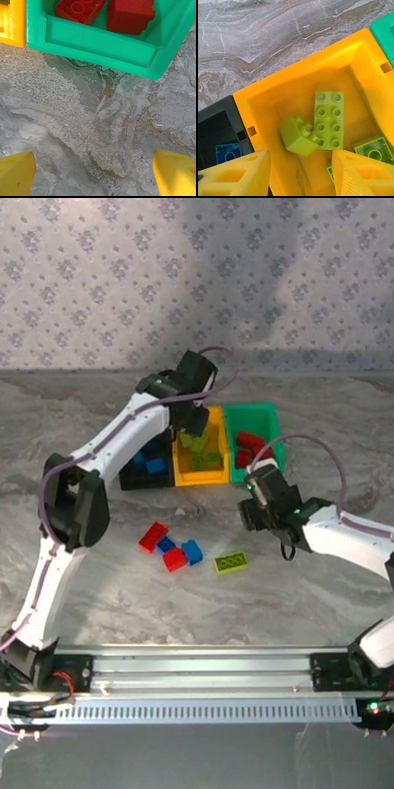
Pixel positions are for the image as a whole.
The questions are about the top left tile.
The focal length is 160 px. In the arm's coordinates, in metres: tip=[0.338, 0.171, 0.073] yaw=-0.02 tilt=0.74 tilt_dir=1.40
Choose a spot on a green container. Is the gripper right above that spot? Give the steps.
Green container: at (96, 39)
Where the gripper would land: (85, 153)
Offset right in the picture ≈ 0.005 m
Offset up in the picture ≈ 0.089 m
Picture right, in the arm's axes = (cos(yaw), sin(yaw)) = (cos(-0.02), sin(-0.02)) = (1.000, -0.020)
Picture up, in the arm's axes = (-sin(yaw), cos(yaw)) = (0.020, 1.000)
Move = offset right × picture right + offset up × picture up = 0.005 × (1.000, -0.020) + 0.089 × (0.020, 1.000) = (0.007, 0.089) m
New position = tip + move = (0.338, 0.171) + (0.007, 0.089) = (0.345, 0.260) m
Distance to move = √(0.007² + 0.089²) = 0.089 m
Lined up (within 0.02 m)? 0.089 ≥ 0.02, so no
